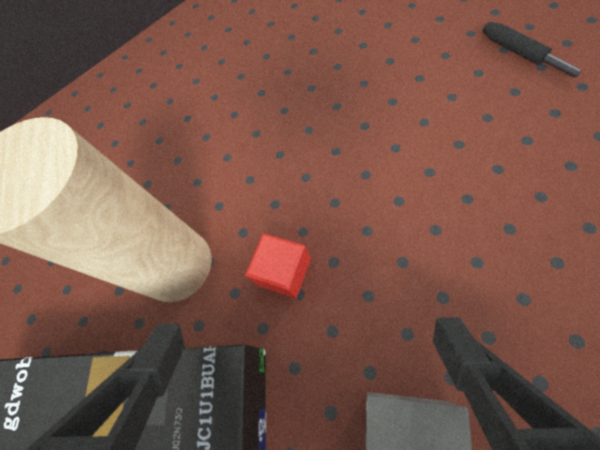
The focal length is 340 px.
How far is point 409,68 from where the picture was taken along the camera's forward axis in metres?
0.191

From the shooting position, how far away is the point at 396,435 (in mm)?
100

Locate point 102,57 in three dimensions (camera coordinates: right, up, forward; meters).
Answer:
(-0.297, 0.252, 0.513)

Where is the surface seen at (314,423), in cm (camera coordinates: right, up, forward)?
(0.6, -7.6, 13.0)

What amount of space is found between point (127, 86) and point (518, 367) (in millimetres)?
263

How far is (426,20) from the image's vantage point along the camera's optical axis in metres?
0.203

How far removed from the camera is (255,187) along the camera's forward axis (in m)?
0.177

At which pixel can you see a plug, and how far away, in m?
(527,47), 0.173 m

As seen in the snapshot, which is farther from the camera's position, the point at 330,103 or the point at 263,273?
the point at 330,103

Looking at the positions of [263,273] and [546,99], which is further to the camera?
[546,99]

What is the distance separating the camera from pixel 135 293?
165 mm

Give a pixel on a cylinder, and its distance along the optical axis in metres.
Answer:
(92, 215), 0.095 metres

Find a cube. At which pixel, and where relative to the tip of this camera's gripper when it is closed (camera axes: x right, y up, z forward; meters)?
(278, 265), offset (-0.011, 0.018, 0.030)

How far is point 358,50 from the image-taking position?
203 mm

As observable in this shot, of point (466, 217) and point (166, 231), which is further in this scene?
point (466, 217)

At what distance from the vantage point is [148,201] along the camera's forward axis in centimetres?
12.0

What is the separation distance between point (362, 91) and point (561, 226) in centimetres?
11.6

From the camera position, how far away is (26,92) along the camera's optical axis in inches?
18.83

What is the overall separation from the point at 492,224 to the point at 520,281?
0.085 feet

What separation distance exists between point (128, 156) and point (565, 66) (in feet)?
0.776
